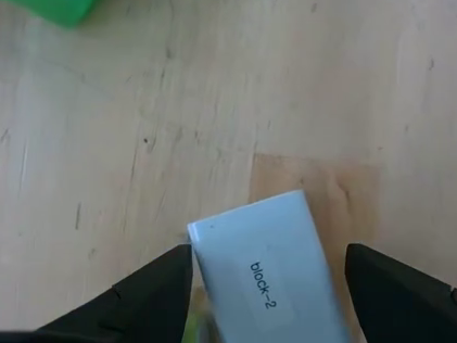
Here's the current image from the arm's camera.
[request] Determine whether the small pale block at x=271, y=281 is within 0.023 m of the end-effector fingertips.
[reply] Yes.
